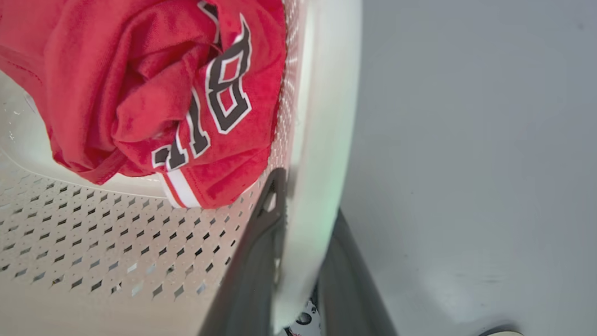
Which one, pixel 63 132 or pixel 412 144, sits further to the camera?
pixel 412 144

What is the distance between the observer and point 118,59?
14.5cm

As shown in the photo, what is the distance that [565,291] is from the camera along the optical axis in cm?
39.1

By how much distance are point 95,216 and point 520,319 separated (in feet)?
1.837

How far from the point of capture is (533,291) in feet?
1.271

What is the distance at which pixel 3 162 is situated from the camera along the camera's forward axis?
9.50 inches

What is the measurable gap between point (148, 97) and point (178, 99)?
15 mm

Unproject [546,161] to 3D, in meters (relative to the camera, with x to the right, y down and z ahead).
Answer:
(0.293, -0.008, 0.327)

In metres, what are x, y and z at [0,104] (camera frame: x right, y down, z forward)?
(-0.262, -0.056, 0.226)

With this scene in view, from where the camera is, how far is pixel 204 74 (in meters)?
0.153

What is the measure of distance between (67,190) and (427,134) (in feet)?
1.183

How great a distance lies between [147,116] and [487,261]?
0.418 metres

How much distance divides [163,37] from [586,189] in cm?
48.0

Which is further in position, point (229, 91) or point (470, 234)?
point (470, 234)

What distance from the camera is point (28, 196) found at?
238mm

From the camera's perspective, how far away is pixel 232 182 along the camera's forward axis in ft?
0.677

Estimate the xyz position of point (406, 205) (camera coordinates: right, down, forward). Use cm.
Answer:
(12.5, 4.3, 32.8)

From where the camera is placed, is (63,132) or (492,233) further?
(492,233)

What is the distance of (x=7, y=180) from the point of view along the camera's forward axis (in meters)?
0.238

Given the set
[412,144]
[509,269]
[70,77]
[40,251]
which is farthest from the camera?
[509,269]

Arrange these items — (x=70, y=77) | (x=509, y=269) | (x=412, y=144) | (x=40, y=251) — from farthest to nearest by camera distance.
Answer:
1. (x=509, y=269)
2. (x=412, y=144)
3. (x=40, y=251)
4. (x=70, y=77)

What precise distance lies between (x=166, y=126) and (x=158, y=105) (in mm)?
15

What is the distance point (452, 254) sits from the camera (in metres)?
0.358
